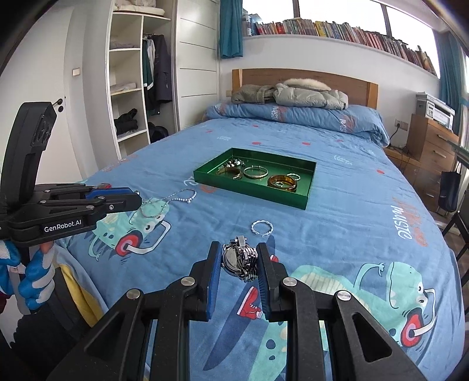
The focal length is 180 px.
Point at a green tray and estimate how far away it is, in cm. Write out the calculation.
Position in the image: (277, 164)
Edges: (210, 160), (311, 186)
Size in the image = sqrt((311 - 210)^2 + (186 - 160)^2) = 104 px
True size: about 30.5 cm
Depth = focal length * true size / size in the image = 180 * 30.5 / 104 = 52.8 cm
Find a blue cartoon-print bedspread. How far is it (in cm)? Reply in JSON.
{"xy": [365, 236], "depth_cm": 29.4}
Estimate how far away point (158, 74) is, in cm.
117.8
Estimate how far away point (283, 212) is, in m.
0.367
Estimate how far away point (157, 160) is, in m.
0.653
